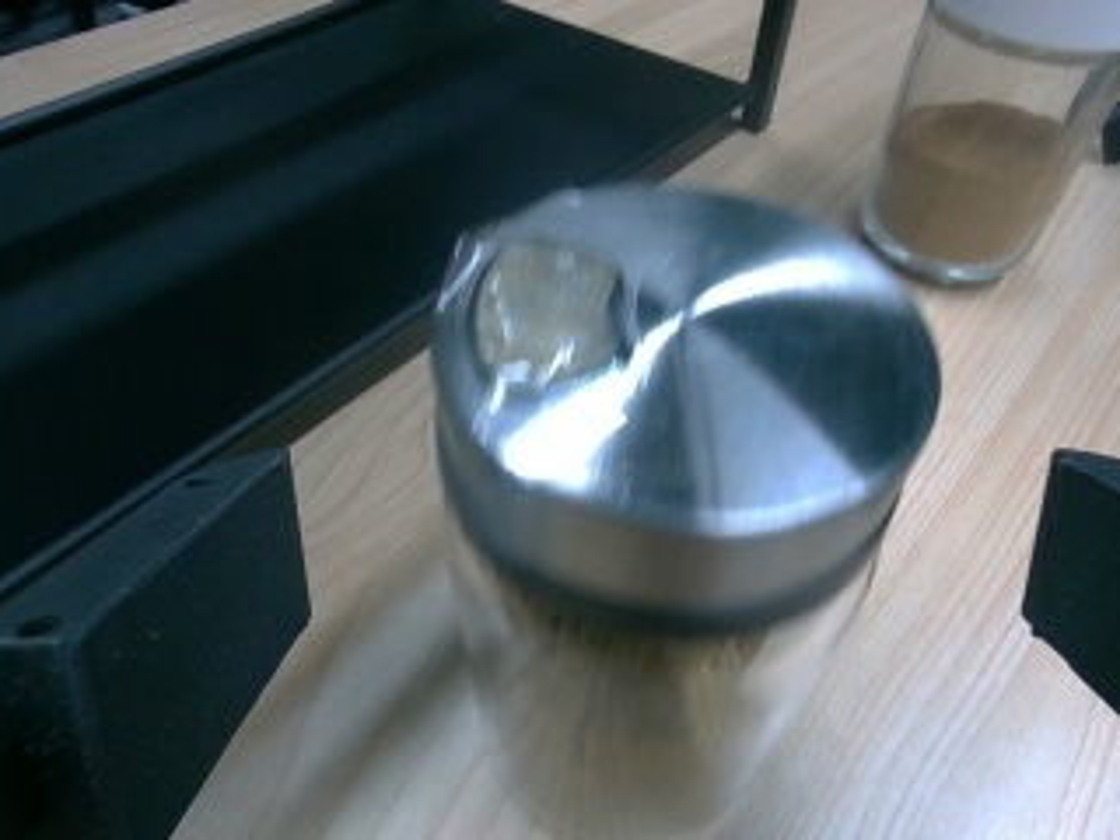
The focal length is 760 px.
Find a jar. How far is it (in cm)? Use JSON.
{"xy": [1023, 61], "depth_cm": 20.9}
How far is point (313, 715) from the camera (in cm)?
14.7
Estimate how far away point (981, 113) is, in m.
0.221
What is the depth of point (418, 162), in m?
0.263
